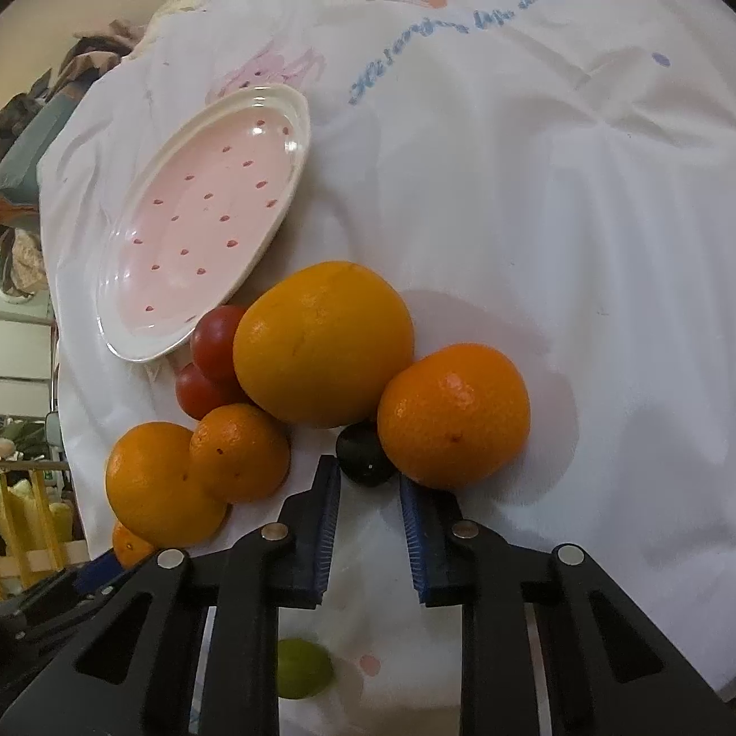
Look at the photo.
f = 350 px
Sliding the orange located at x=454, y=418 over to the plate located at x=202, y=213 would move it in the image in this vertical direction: up.
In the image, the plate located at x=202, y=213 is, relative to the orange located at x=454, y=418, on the left.
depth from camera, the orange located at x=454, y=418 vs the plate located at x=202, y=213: closer
